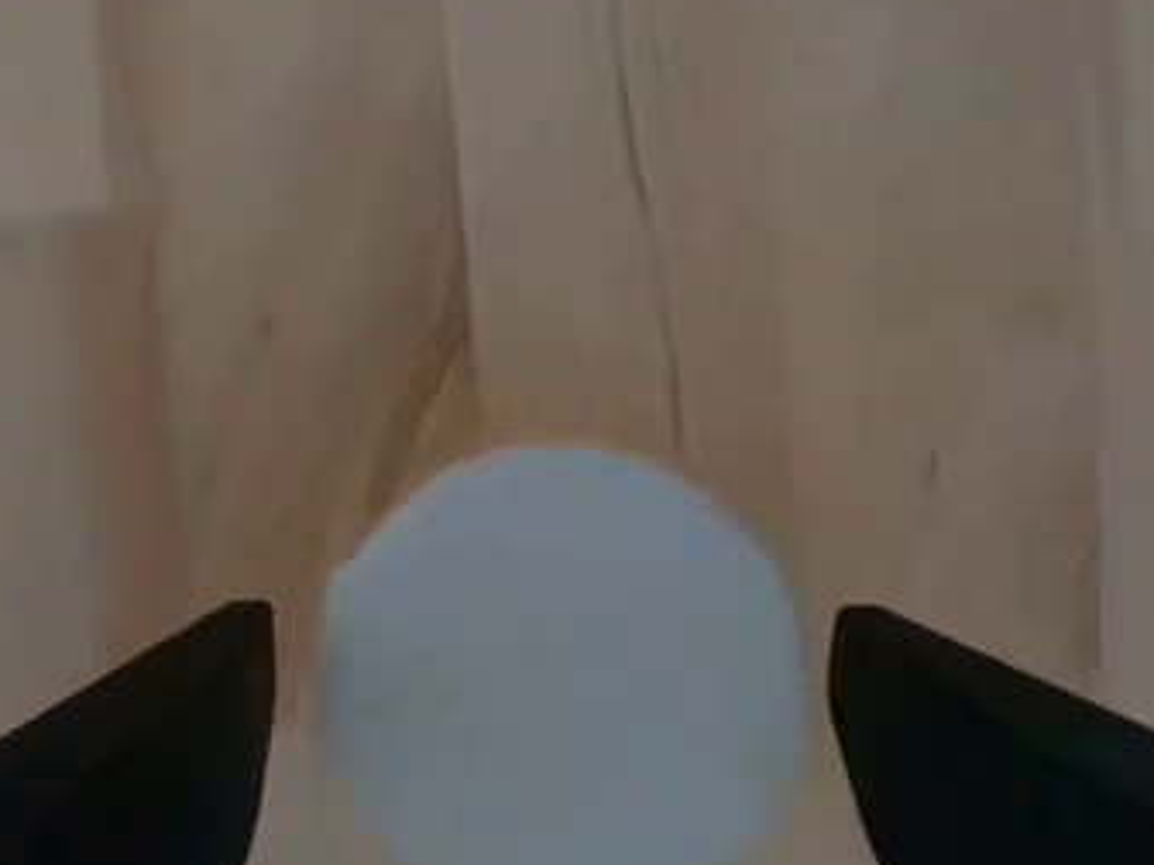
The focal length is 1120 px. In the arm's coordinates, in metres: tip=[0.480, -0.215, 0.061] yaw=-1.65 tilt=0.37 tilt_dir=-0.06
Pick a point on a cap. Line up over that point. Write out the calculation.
Cap: at (558, 681)
Spot straight below the gripper: (573, 666)
Offset right in the picture ≈ -0.002 m
Offset up in the picture ≈ 0.000 m
Picture right, in the arm's axes = (cos(yaw), sin(yaw)) = (cos(-1.65), sin(-1.65)) = (-0.079, -0.997)
Picture up, in the arm's axes = (-sin(yaw), cos(yaw)) = (0.997, -0.079)
Move = offset right × picture right + offset up × picture up = -0.002 × (-0.079, -0.997) + 0.000 × (0.997, -0.079) = (0.000, 0.002) m
Target = tip + move = (0.480, -0.215) + (0.000, 0.002) = (0.480, -0.213) m
Length of the move = √(0.000² + 0.002²) = 0.002 m
Lined up to begin with (within 0.02 m)? 0.002 < 0.02, so yes
